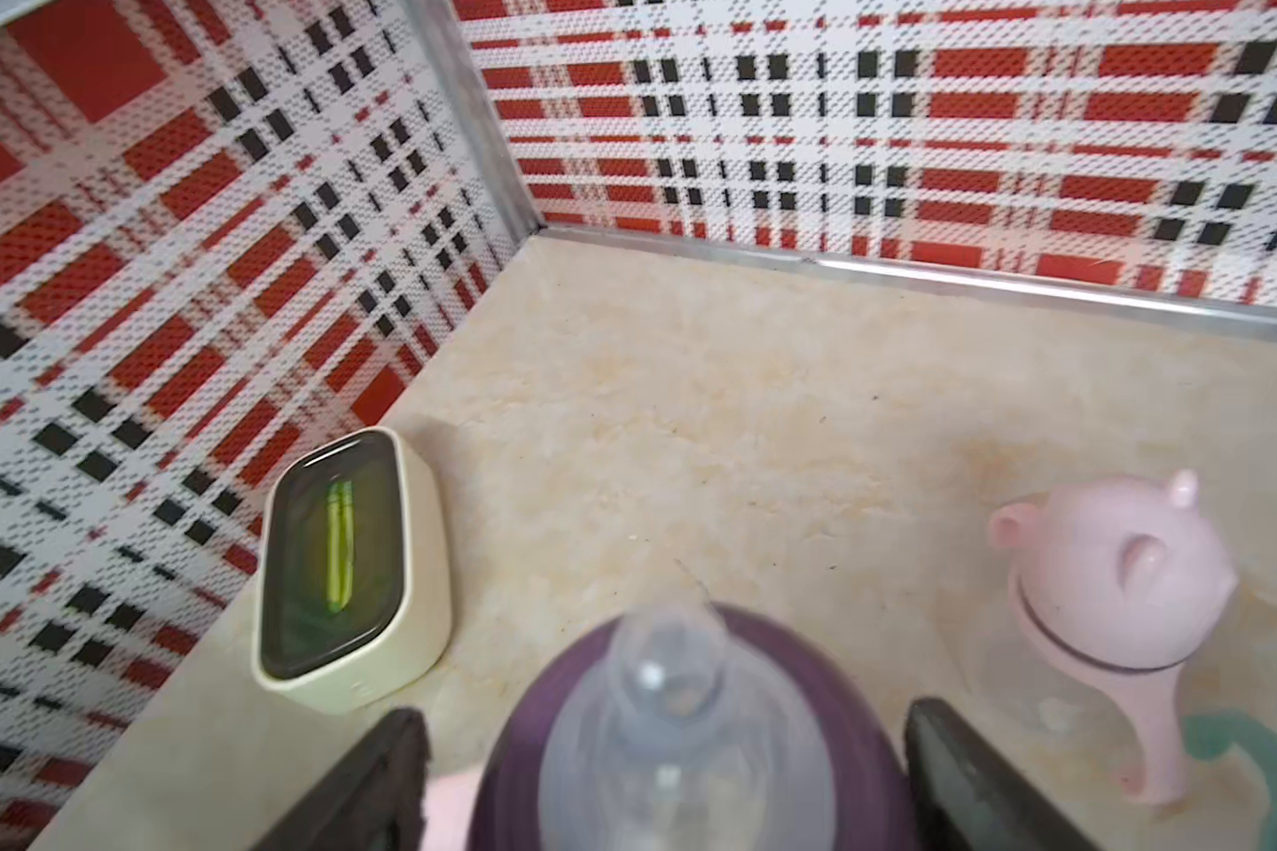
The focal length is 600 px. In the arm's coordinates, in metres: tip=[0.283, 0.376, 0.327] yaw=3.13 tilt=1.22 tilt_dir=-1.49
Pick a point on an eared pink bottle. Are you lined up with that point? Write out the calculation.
Eared pink bottle: at (1108, 583)
Going straight down, the gripper lands at: (662, 756)
Error right in the picture ≈ 0.141 m
Error up in the picture ≈ 0.085 m
Picture right, in the arm's axes = (cos(yaw), sin(yaw)) = (cos(3.13), sin(3.13)) = (-1.000, 0.012)
Picture up, in the arm's axes = (-sin(yaw), cos(yaw)) = (-0.012, -1.000)
Move = error right × picture right + error up × picture up = 0.141 × (-1.000, 0.012) + 0.085 × (-0.012, -1.000) = (-0.142, -0.083) m
Goal = tip + move = (0.283, 0.376) + (-0.142, -0.083) = (0.141, 0.293) m
Length of the move = √((-0.142)² + (-0.083)²) = 0.164 m
Lined up (within 0.02 m)? 0.164 ≥ 0.02, so no
